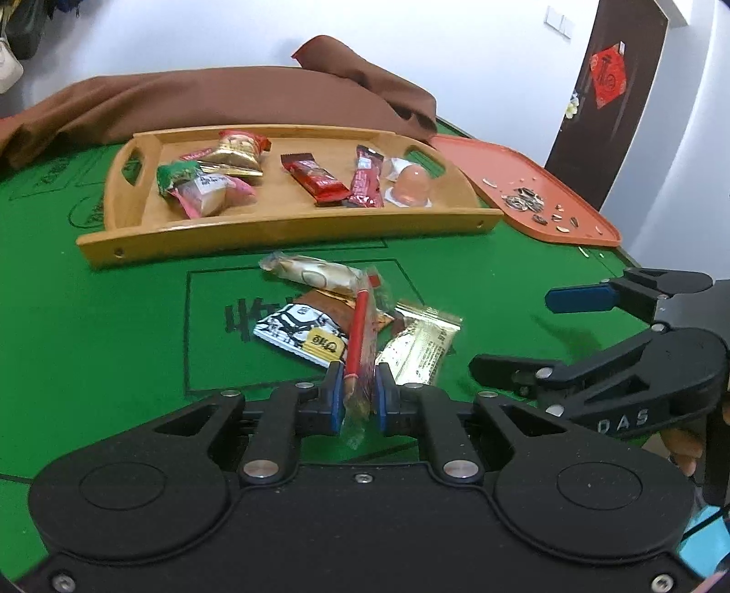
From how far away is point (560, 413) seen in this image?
9.9 cm

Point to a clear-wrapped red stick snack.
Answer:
(357, 339)

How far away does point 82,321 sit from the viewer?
15.7cm

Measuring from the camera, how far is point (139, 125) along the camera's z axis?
359mm

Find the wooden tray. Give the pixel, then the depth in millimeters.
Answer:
(292,227), 240 millimeters

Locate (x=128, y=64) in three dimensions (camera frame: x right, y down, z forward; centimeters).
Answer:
(-65.9, -62.8, 62.1)

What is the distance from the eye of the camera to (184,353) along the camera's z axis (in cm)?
16.3

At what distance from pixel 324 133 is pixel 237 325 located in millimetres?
348

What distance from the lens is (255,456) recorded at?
63 mm

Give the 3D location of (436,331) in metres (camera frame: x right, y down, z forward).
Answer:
(0.042, 0.025, 0.192)

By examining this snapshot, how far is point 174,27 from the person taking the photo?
1.999 ft

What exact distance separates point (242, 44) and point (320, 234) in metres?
0.84

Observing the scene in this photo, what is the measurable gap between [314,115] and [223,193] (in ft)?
0.94

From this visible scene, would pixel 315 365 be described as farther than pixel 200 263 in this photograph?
No

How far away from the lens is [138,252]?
0.20 meters

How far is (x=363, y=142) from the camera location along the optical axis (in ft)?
1.53

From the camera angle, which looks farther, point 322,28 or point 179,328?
point 322,28

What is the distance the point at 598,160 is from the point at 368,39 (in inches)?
64.09
